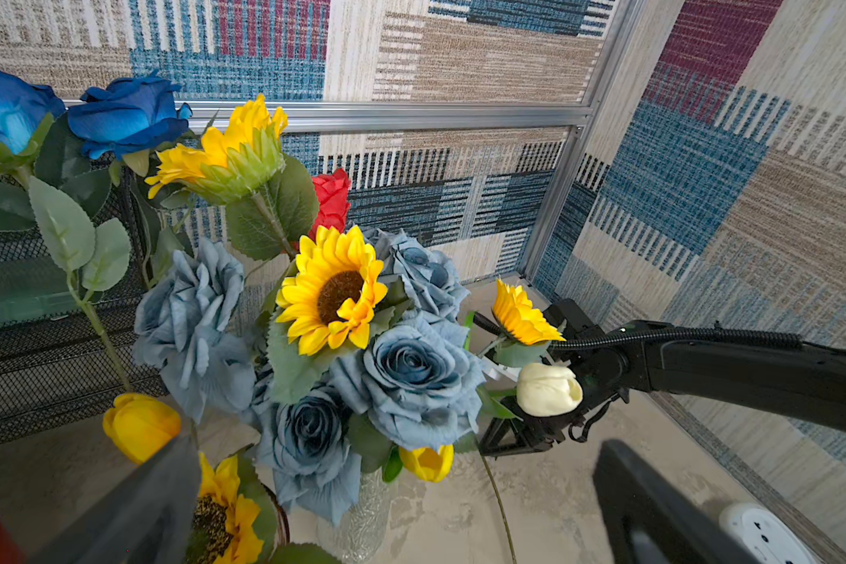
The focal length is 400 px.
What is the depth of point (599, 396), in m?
0.488
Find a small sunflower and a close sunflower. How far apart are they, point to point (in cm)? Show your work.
Small sunflower: at (342, 287), depth: about 24.6 cm
Close sunflower: at (239, 157), depth: about 22.6 cm
Offset in the image plane: about 9.0 cm
Depth offset = 24.6 - 22.6 = 2.0 cm
Distance = sqrt(offset in the image plane^2 + depth offset^2) = sqrt(9.0^2 + 2.0^2) = 9.2 cm
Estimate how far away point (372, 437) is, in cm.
23.3
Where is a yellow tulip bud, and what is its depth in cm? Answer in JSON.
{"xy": [141, 423], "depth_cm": 24.4}
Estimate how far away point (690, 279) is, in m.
0.702
